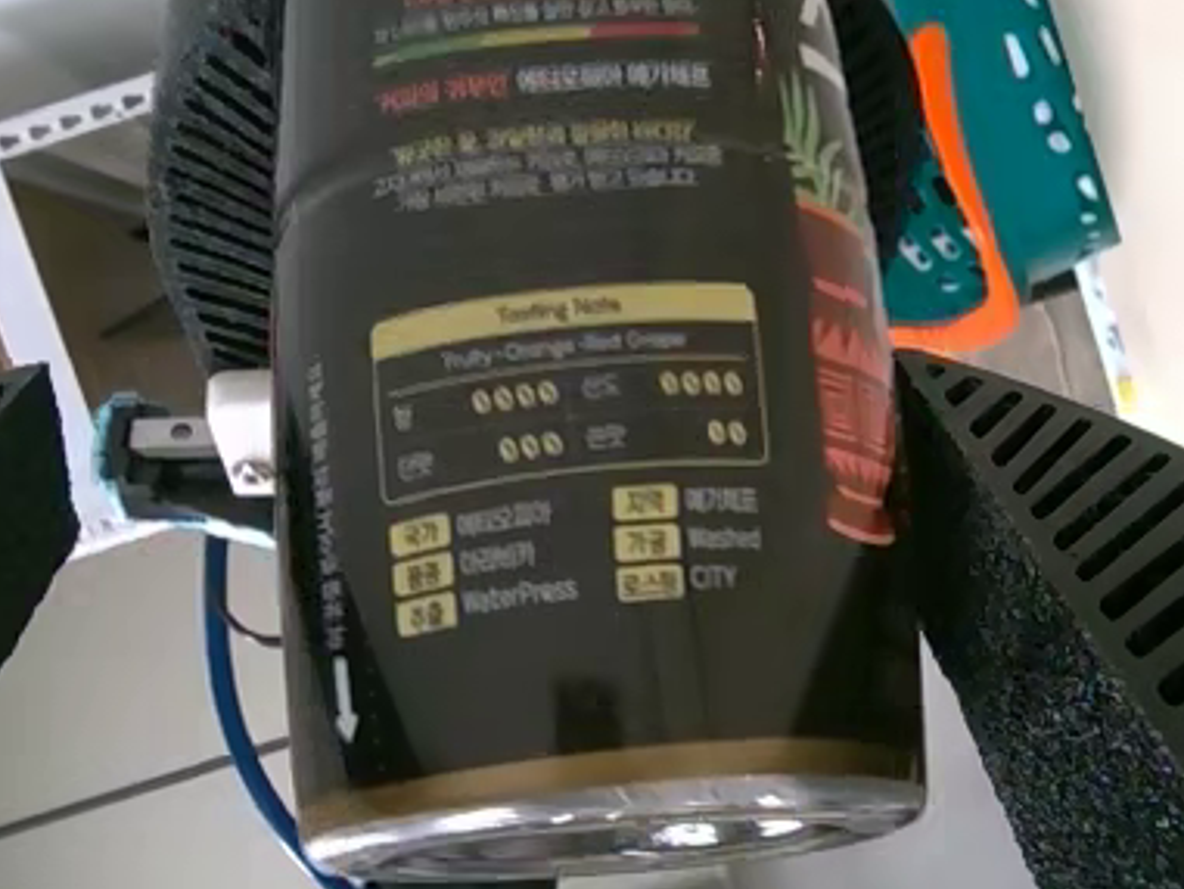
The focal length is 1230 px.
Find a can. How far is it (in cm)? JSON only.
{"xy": [598, 601], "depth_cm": 8.2}
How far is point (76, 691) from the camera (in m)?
2.447
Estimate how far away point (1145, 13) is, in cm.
44.2
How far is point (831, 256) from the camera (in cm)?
10.1
